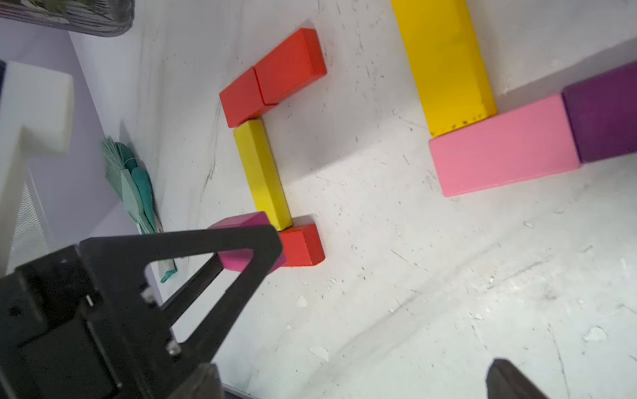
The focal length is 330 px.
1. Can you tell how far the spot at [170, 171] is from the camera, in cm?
47.9 cm
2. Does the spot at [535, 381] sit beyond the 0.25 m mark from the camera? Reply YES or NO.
NO
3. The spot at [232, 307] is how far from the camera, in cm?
15.3 cm
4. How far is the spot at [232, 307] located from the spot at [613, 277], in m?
0.166 m
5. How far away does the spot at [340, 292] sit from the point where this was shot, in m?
0.273 m
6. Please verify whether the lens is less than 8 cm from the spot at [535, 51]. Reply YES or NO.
NO
